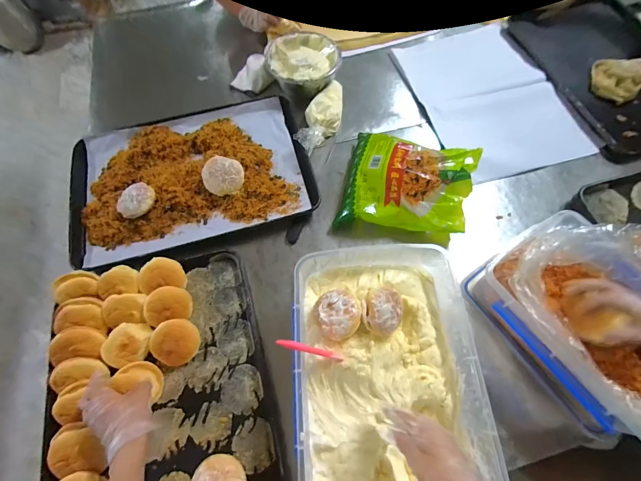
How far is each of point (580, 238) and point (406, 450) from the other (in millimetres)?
498

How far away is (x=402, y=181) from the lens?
0.667 m

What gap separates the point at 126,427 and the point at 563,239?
0.813 m

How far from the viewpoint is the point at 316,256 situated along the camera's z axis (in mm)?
577

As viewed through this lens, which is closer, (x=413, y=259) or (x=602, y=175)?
(x=413, y=259)

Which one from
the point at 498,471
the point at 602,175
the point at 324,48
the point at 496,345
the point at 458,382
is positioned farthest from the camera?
the point at 324,48

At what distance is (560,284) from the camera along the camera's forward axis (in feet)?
2.002

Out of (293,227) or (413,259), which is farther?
(293,227)

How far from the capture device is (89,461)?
1.645 ft

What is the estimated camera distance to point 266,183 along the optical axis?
76.2 cm

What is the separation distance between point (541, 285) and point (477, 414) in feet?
0.854

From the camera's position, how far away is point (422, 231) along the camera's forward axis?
70.2 centimetres

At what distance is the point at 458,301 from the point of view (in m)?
0.539

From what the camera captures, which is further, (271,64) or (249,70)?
(249,70)

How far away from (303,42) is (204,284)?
76.1cm

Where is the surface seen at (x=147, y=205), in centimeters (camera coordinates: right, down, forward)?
(-41.0, -8.3, 71.2)

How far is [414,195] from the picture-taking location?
669mm

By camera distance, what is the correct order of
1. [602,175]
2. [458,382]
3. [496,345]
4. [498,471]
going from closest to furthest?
[498,471] → [458,382] → [496,345] → [602,175]

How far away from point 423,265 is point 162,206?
628 mm

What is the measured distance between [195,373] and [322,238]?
0.393 meters

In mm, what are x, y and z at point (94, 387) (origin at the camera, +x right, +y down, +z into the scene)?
(-376, 245, 498)

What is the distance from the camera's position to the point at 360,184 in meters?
0.701

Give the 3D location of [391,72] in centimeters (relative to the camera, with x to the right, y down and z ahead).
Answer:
(21.8, -51.5, 91.9)
